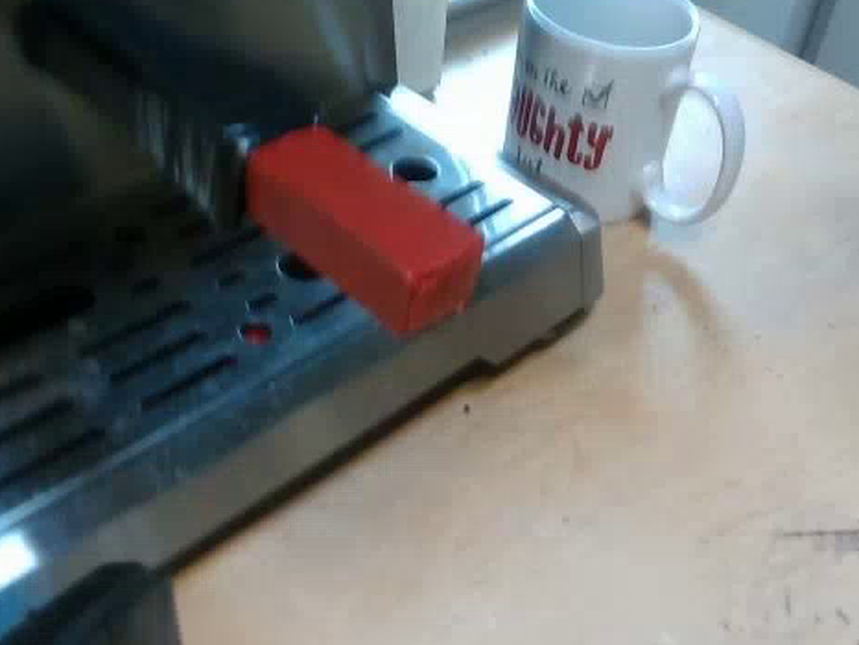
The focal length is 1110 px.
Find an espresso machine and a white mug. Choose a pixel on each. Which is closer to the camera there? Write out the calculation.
Espresso machine: pixel (144, 367), depth ≈ 36.1 cm
White mug: pixel (607, 118), depth ≈ 50.5 cm
Comparison: 36.1 < 50.5
Answer: espresso machine
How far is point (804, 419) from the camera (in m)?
0.471
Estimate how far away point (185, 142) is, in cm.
22.3
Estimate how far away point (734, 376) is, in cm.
48.4
